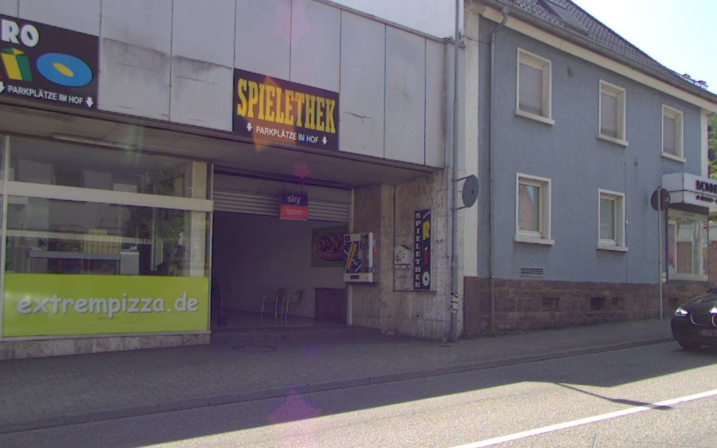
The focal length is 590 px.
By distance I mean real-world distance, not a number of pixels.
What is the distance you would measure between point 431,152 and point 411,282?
2.57 m

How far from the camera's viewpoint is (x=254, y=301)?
1779 centimetres

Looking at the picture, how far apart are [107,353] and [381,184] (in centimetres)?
659

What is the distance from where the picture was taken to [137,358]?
8.48 m

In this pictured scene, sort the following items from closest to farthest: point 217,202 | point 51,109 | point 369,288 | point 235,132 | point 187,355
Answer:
point 51,109 < point 187,355 < point 235,132 < point 217,202 < point 369,288

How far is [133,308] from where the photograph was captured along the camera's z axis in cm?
939

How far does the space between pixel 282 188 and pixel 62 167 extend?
4399 millimetres

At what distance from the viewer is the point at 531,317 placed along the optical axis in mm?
13607

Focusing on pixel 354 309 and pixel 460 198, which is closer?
pixel 460 198

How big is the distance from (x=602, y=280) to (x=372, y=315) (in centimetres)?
657

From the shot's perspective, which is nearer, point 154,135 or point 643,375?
point 643,375

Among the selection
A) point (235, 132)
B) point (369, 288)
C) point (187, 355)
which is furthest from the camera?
point (369, 288)

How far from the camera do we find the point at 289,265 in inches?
649

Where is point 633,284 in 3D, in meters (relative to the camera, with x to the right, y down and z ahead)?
(7.37, 1.59, 16.56)

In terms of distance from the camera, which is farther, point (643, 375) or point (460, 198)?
point (460, 198)

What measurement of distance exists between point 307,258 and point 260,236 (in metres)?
2.53

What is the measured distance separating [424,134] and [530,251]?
13.1 feet

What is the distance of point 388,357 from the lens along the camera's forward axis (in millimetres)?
9257

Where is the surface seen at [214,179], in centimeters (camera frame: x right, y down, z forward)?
(-286, -85, 1148)

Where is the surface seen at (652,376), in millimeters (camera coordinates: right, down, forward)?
(4004, 2016, 8343)

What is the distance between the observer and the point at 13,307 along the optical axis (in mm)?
8275

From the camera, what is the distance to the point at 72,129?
8659 mm

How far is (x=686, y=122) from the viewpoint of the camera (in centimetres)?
1916
